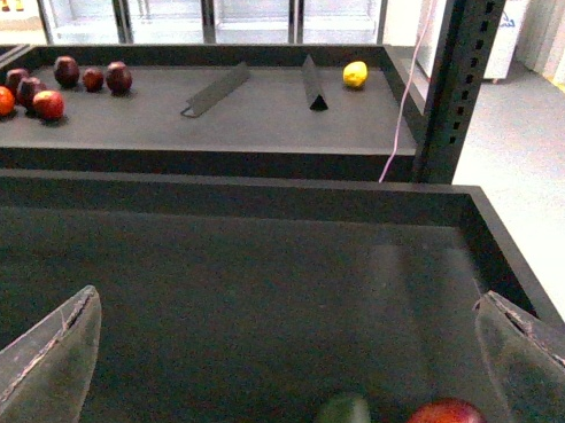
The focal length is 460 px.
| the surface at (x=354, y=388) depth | 53cm |
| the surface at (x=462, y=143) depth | 78cm |
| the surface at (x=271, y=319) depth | 62cm |
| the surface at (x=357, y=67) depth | 135cm |
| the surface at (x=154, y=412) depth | 50cm |
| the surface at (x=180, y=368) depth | 55cm |
